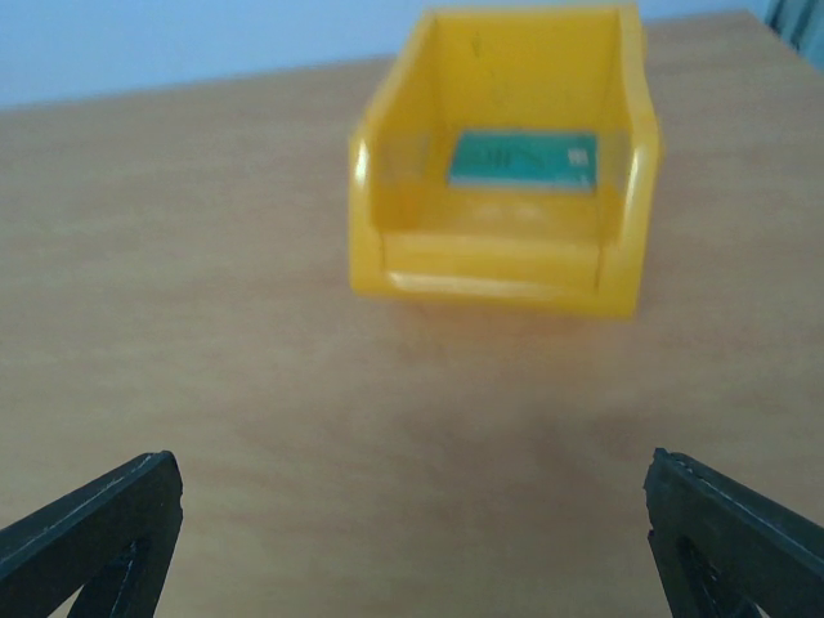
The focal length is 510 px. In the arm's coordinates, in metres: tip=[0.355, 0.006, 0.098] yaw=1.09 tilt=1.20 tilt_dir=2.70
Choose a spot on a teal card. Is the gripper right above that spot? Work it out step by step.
Teal card: at (522, 161)
Spot straight below the gripper: (442, 601)
Error right in the image: about 0.058 m
Error up in the image: about 0.231 m
Image right, in the arm's axes = (cos(yaw), sin(yaw)) = (cos(1.09), sin(1.09)) = (0.462, 0.887)
Image up, in the arm's axes = (-sin(yaw), cos(yaw)) = (-0.887, 0.462)
Move = error right * image right + error up * image up = 0.058 * (0.462, 0.887) + 0.231 * (-0.887, 0.462) = (-0.178, 0.158) m
Target = tip + move = (0.355, 0.006) + (-0.178, 0.158) = (0.177, 0.164) m
Distance to move = sqrt((-0.178)^2 + 0.158^2) = 0.238 m
Lined up (within 0.02 m)? 0.238 >= 0.02, so no
